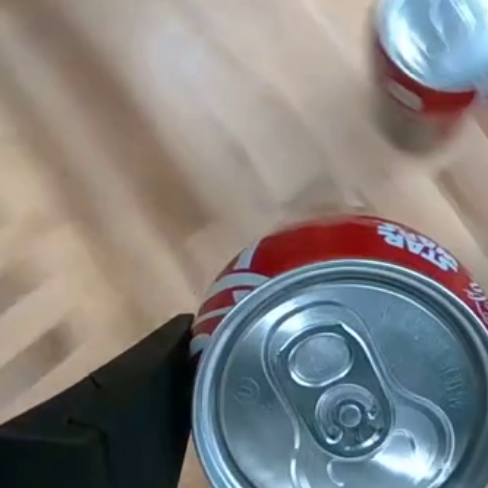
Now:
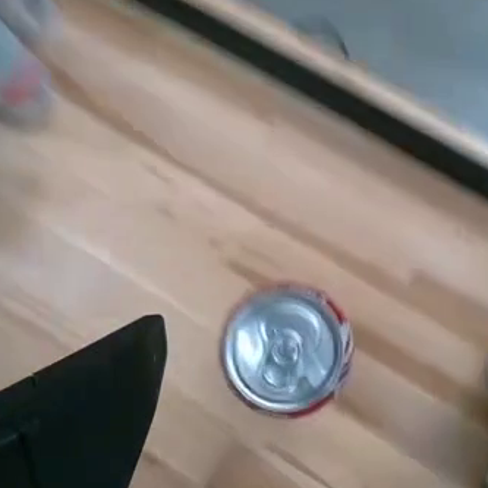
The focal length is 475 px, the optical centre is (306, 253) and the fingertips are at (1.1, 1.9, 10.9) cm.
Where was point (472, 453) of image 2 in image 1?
out of view
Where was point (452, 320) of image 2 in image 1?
out of view
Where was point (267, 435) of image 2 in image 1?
[358, 181]
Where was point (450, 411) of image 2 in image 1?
out of view
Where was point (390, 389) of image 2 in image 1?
out of view
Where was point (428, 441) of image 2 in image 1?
out of view
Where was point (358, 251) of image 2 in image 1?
out of view
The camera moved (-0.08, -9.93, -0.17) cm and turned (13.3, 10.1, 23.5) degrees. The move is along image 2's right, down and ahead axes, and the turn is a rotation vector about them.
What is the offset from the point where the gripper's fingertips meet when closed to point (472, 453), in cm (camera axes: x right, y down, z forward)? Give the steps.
Same point in image 1: out of view, so can't triangulate
Depth by eye ≈ 31.9 cm
Right of the camera = (x - centre x) × depth / focal length = (472 - 306) × 31.9 / 475 = 11.1 cm
Down from the camera = (y - centre y) × depth / focal length = (453 - 253) × 31.9 / 475 = 13.4 cm
From the fingertips = (right, down, depth) - fingertips = (11.1, 13.4, 31.9) - (1.1, 1.9, 10.9) = (10.0, 11.5, 21.0) cm
Would the fingertips close on that exact spot? no
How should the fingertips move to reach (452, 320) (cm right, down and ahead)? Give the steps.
Same point in image 1: out of view, so can't triangulate
Depth by eye ≈ 33.4 cm
Right of the camera = (x - centre x) × depth / focal length = (452 - 306) × 33.4 / 475 = 10.3 cm
Down from the camera = (y - centre y) × depth / focal length = (320 - 253) × 33.4 / 475 = 4.7 cm
From the fingertips = (right, down, depth) - fingertips = (10.3, 4.7, 33.4) - (1.1, 1.9, 10.9) = (9.2, 2.8, 22.5) cm
Would the fingertips close on that exact spot? no
